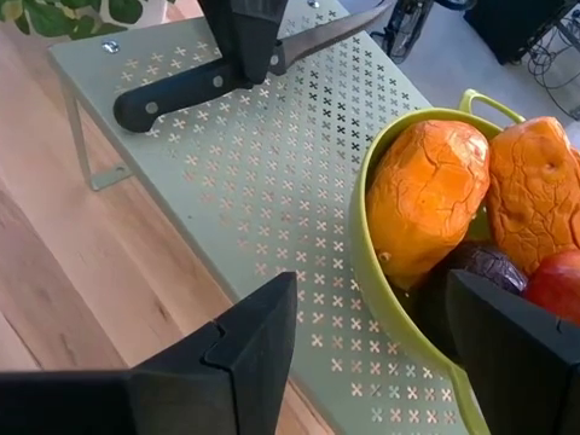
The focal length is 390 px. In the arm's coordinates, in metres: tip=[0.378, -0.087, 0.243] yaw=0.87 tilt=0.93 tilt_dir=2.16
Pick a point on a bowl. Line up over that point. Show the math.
Bowl: pixel (396, 317)
Going straight down, the gripper lands at: (244, 386)
Offset right in the picture ≈ 0.029 m
Offset up in the picture ≈ 0.005 m
Picture right, in the arm's axes = (cos(yaw), sin(yaw)) = (cos(0.87), sin(0.87)) = (0.645, 0.764)
Picture up, in the arm's axes = (-sin(yaw), cos(yaw)) = (-0.764, 0.645)
Move = offset right × picture right + offset up × picture up = 0.029 × (0.645, 0.764) + 0.005 × (-0.764, 0.645) = (0.015, 0.025) m
Target = tip + move = (0.378, -0.087) + (0.015, 0.025) = (0.393, -0.062) m
Length of the move = √(0.015² + 0.025²) = 0.029 m
Lined up before the move (within 0.02 m)? 0.029 ≥ 0.02, so no
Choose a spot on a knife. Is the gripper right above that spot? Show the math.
Knife: pixel (208, 74)
Going straight down, the gripper lands at: (244, 386)
Offset right in the picture ≈ -0.064 m
Offset up in the picture ≈ 0.141 m
Picture right, in the arm's axes = (cos(yaw), sin(yaw)) = (cos(0.87), sin(0.87)) = (0.645, 0.764)
Picture up, in the arm's axes = (-sin(yaw), cos(yaw)) = (-0.764, 0.645)
Move = offset right × picture right + offset up × picture up = -0.064 × (0.645, 0.764) + 0.141 × (-0.764, 0.645) = (-0.149, 0.042) m
Target = tip + move = (0.378, -0.087) + (-0.149, 0.042) = (0.229, -0.045) m
Length of the move = √((-0.149)² + 0.042²) = 0.155 m
Lined up (within 0.02 m)? 0.155 ≥ 0.02, so no
